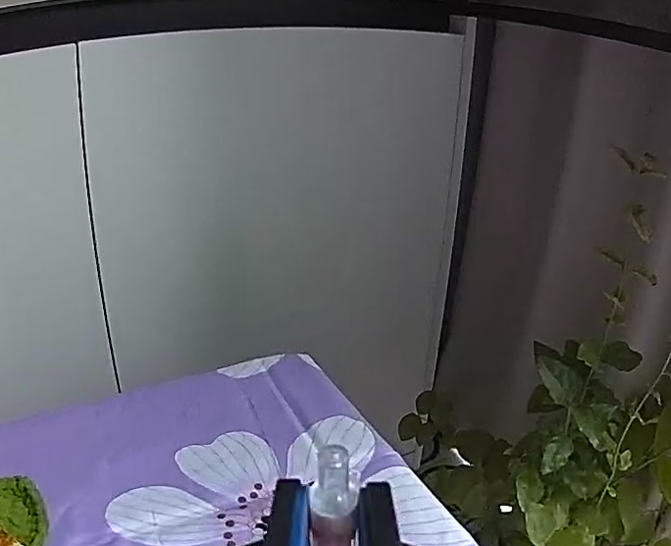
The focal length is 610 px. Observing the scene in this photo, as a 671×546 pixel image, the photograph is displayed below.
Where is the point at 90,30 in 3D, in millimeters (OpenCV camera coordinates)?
(-261, -268, 578)

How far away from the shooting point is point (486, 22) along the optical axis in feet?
2.70

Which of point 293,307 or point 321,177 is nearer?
point 321,177

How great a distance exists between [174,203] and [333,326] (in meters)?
0.32

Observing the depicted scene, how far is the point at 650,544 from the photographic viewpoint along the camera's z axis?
0.59 meters

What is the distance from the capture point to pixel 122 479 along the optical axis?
1.403 feet

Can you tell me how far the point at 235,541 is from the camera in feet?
1.25

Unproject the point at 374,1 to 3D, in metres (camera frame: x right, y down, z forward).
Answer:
(0.050, -0.361, 0.740)

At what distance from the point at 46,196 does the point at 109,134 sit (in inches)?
3.85

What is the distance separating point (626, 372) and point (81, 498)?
0.59 meters

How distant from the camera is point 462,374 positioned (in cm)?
104.5

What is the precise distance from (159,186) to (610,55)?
22.88 inches

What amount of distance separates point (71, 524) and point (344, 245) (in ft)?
1.82

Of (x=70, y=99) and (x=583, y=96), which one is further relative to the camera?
(x=583, y=96)

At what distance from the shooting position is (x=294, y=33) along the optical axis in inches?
27.00

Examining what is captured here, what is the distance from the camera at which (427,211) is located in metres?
0.90

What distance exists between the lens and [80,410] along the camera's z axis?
49.6 cm

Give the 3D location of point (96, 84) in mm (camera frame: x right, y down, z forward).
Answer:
(-255, -208, 595)

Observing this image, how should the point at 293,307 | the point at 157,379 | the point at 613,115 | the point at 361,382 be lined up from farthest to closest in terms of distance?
the point at 361,382, the point at 293,307, the point at 157,379, the point at 613,115

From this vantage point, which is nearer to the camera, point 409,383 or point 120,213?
point 120,213

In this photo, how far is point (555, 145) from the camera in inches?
31.27

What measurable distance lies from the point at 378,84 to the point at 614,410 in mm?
496

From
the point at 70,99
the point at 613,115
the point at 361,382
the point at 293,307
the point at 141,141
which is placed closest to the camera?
the point at 70,99
